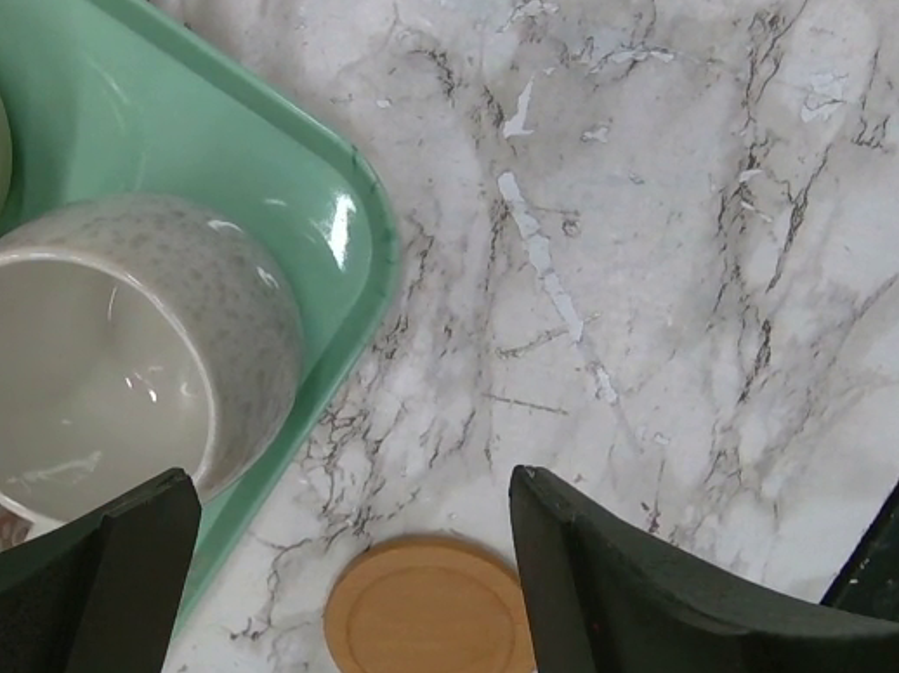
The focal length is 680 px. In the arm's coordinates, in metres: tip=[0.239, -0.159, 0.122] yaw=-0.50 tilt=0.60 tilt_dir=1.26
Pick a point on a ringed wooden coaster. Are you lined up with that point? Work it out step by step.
Ringed wooden coaster: at (426, 623)
Where the gripper would land if lowered straight down: (400, 364)
Error right in the image: about 0.012 m
Error up in the image: about -0.110 m
Image right, in the arm's axes = (cos(yaw), sin(yaw)) = (cos(-0.50), sin(-0.50)) = (0.878, -0.479)
Image up, in the arm's axes = (-sin(yaw), cos(yaw)) = (0.479, 0.878)
Move = error right * image right + error up * image up = 0.012 * (0.878, -0.479) + (-0.110) * (0.479, 0.878) = (-0.042, -0.102) m
Goal = tip + move = (0.239, -0.159) + (-0.042, -0.102) = (0.197, -0.261) m
Distance to move = sqrt((-0.042)^2 + (-0.102)^2) = 0.110 m
Lined up (within 0.02 m)? 0.110 >= 0.02, so no
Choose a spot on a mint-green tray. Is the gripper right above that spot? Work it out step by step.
Mint-green tray: at (122, 101)
Where the gripper would land if lowered straight down: (400, 364)
Error right in the image: about -0.093 m
Error up in the image: about 0.091 m
Image right, in the arm's axes = (cos(yaw), sin(yaw)) = (cos(-0.50), sin(-0.50)) = (0.878, -0.479)
Image up, in the arm's axes = (-sin(yaw), cos(yaw)) = (0.479, 0.878)
Move = error right * image right + error up * image up = -0.093 * (0.878, -0.479) + 0.091 * (0.479, 0.878) = (-0.038, 0.124) m
Goal = tip + move = (0.239, -0.159) + (-0.038, 0.124) = (0.201, -0.035) m
Distance to move = sqrt((-0.038)^2 + 0.124^2) = 0.130 m
Lined up (within 0.02 m)? 0.130 >= 0.02, so no
